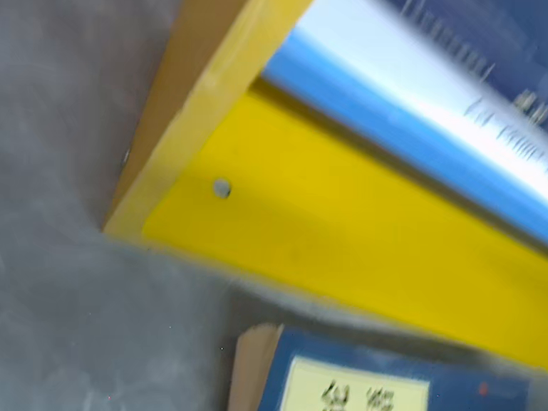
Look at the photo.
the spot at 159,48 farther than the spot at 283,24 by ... 17.2 centimeters.
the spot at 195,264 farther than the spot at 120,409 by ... 3.9 centimeters.
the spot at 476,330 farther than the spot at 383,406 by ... 7.2 centimeters.
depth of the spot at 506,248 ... 37.0 centimeters.
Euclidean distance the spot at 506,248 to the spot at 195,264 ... 25.7 centimeters.
